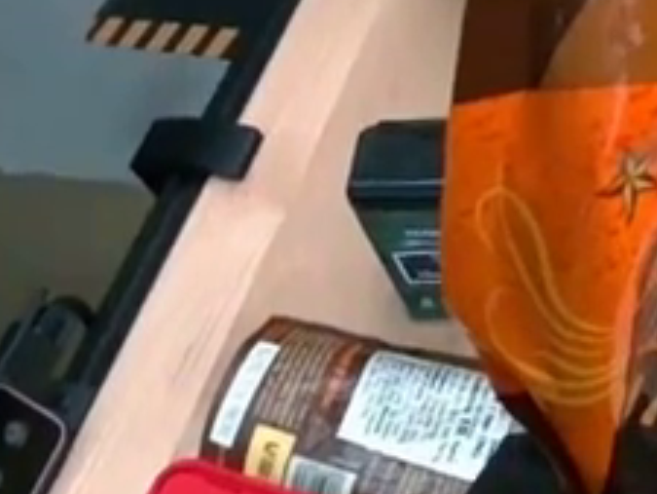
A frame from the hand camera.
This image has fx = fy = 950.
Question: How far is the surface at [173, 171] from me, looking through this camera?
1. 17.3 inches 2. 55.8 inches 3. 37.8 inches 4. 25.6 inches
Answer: 1

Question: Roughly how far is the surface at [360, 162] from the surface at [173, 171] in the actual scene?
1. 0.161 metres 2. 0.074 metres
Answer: 1

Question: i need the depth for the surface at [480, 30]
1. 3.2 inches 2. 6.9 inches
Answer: 1

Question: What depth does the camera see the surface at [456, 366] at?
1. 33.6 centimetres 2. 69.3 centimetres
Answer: 1

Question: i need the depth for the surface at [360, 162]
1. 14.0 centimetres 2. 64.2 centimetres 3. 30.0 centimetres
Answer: 3

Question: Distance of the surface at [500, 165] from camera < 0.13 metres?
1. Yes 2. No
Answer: 1

